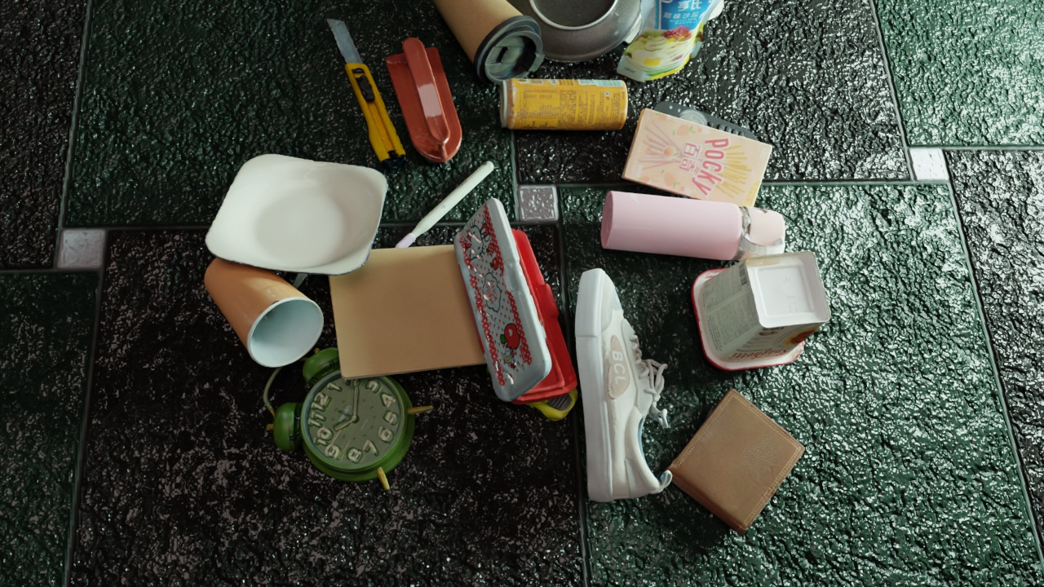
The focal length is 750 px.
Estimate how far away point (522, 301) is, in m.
0.704
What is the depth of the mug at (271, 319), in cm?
75.1
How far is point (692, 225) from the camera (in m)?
0.802
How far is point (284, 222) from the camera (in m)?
0.768
